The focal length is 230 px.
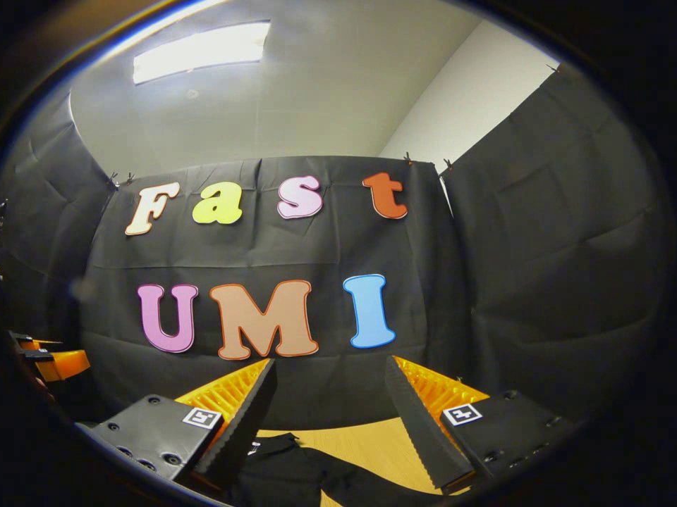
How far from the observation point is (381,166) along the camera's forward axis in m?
1.17

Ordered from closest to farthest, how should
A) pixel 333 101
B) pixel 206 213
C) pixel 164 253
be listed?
1. pixel 164 253
2. pixel 206 213
3. pixel 333 101

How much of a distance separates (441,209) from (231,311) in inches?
42.01

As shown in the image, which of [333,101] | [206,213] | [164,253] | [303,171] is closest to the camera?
[164,253]

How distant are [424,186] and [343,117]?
1.39 meters

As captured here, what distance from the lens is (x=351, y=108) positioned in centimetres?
178.8

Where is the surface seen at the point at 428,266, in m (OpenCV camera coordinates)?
(0.367, 0.052, 0.897)

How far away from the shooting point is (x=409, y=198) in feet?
3.54

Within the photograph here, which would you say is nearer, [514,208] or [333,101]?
[514,208]

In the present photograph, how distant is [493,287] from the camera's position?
0.83m

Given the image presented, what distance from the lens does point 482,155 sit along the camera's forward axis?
0.98 meters

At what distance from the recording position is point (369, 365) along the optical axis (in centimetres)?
70.7

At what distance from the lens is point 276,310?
2.490ft

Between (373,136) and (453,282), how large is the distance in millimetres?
2048

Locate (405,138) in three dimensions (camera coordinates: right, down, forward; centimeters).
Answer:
(65.0, -126.0, 191.2)

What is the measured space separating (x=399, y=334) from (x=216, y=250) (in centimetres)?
78.1

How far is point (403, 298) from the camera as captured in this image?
2.740 ft

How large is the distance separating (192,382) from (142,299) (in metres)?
0.43

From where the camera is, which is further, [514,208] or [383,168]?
[383,168]

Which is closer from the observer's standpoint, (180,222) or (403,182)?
(180,222)

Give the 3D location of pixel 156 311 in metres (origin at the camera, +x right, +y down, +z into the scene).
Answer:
(-0.699, 0.235, 0.666)

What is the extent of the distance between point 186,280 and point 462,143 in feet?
5.73

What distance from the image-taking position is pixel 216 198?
36.89 inches
